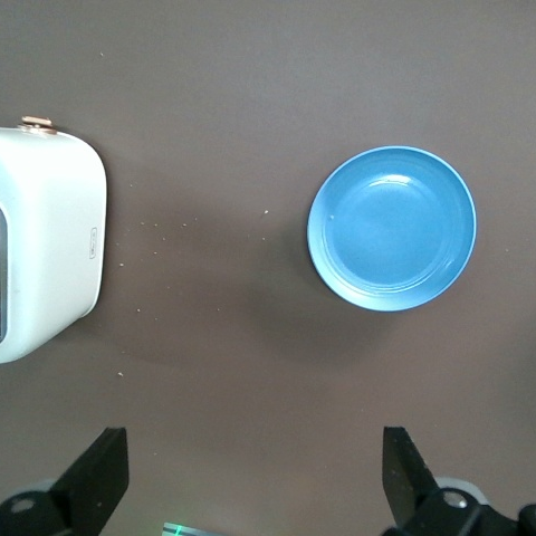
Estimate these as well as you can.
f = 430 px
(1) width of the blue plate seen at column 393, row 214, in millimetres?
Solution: 196
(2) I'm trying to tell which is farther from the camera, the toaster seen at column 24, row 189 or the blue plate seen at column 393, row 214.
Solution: blue plate
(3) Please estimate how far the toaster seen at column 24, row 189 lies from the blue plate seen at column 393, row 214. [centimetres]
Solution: 39.1
